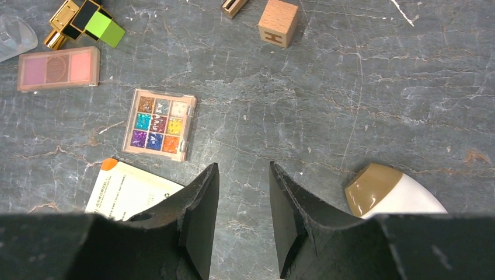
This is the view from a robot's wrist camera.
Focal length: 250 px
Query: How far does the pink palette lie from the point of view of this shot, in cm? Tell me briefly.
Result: The camera is 29.5 cm from the pink palette.
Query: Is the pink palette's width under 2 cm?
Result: No
